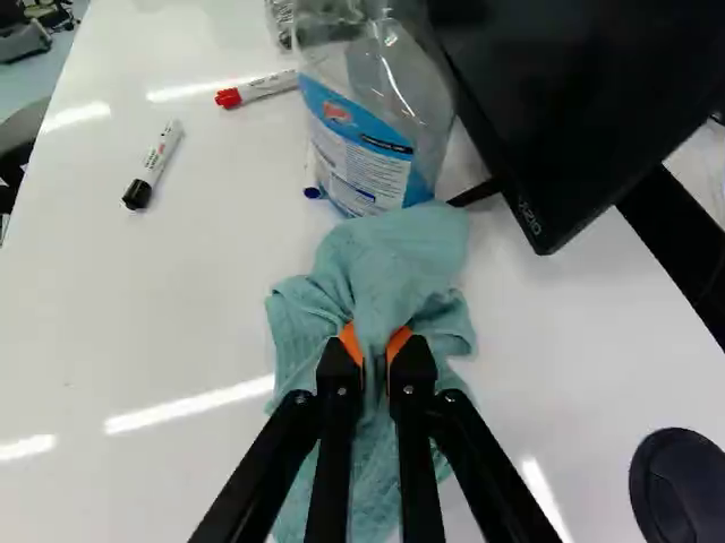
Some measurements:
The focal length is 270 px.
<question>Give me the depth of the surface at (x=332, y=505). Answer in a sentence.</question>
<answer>I'd say 3.3 inches.</answer>
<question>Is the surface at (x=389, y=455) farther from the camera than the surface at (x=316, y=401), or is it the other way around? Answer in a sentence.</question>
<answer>The surface at (x=389, y=455), it's more distant.</answer>
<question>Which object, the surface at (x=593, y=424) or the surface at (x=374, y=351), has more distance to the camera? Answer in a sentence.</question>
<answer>The surface at (x=593, y=424) is further.</answer>
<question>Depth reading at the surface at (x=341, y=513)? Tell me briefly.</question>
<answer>Close to 3.2 inches.</answer>
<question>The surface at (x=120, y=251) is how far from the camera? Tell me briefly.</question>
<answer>About 9.3 inches.</answer>
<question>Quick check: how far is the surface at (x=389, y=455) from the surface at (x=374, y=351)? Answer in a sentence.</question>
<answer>I'd say 2.7 inches.</answer>
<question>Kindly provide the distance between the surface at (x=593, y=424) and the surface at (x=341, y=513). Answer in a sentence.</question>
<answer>I'd say 7.8 inches.</answer>
